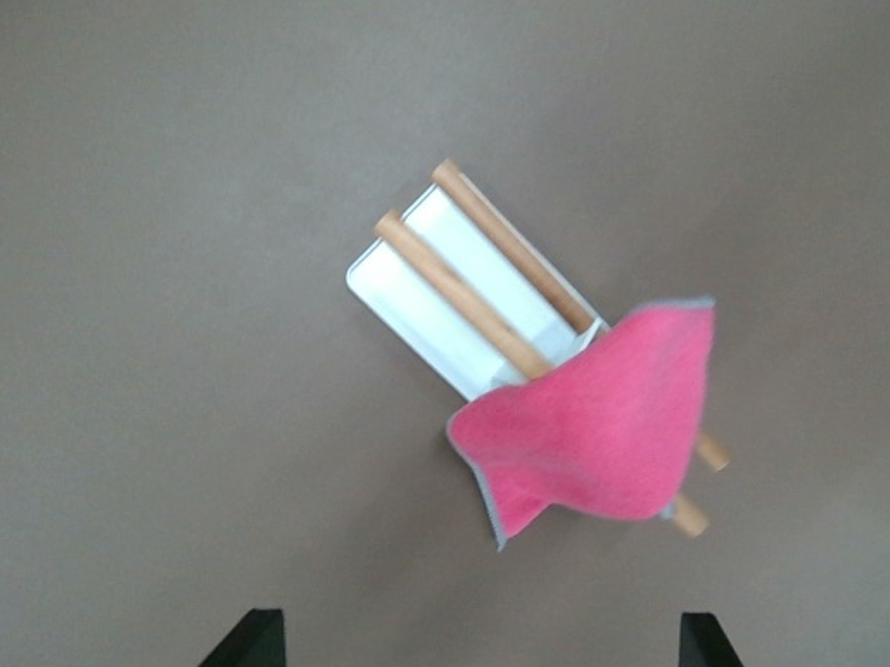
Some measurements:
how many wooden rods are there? Two
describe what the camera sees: A pink cloth with a grey edge is draped over a white, tray-like rectangular object and two light wooden rods. They sit on a plain grey-brown surface. Two dark gripper tips show at the bottom edge.
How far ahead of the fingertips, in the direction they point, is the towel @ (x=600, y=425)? 17.3 centimetres
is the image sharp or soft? It's soft, with blurry edges and little fine detail.
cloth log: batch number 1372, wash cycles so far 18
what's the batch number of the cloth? The cloth's batch number is 1372.
